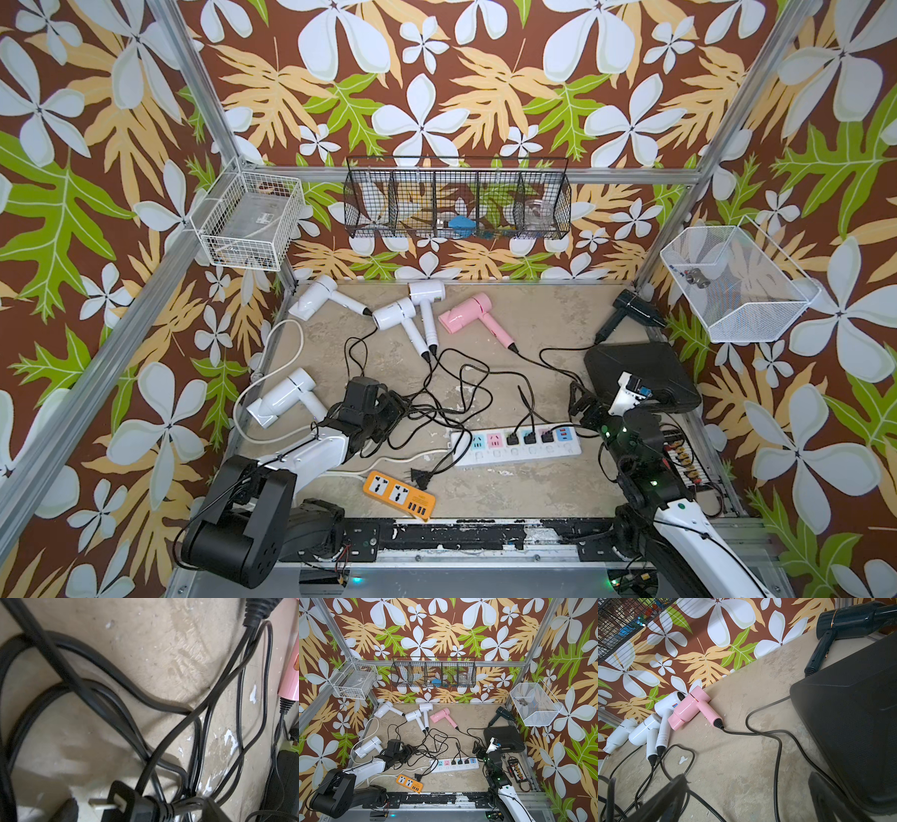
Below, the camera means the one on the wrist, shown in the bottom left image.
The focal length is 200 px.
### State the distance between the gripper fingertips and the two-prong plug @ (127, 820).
1.2 cm

